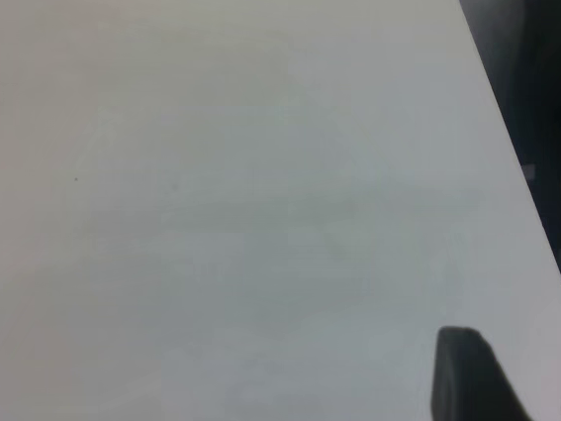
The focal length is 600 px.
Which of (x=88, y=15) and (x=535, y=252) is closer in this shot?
(x=535, y=252)

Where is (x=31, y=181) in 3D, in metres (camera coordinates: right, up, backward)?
(-0.212, 0.024, -0.516)

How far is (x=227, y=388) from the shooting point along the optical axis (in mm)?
425

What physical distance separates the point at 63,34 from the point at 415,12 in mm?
355

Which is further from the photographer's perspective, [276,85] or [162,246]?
[276,85]

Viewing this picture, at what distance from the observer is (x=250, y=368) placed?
1.419 ft

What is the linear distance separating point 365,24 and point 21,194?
367 mm

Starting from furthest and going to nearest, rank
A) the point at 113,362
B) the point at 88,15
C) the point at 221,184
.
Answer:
the point at 88,15
the point at 221,184
the point at 113,362

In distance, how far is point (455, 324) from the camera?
0.450m

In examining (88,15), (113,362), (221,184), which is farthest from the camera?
(88,15)

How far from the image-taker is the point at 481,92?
0.570 meters

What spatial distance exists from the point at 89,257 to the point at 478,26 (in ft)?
1.949

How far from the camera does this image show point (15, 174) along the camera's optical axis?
520 mm

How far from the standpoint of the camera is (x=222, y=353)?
43.8 centimetres

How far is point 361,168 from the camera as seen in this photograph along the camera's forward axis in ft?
1.719

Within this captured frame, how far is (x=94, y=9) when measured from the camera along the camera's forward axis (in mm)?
627

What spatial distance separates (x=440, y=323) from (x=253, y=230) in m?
0.163

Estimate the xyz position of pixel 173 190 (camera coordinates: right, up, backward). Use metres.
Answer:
(-0.091, 0.017, -0.512)

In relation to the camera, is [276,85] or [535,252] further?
[276,85]

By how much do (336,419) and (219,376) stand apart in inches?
3.46

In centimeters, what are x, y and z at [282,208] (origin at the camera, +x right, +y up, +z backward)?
(0.2, 0.2, -50.3)

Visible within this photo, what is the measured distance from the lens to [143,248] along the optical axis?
0.483 metres

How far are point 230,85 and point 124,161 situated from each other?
0.412 feet
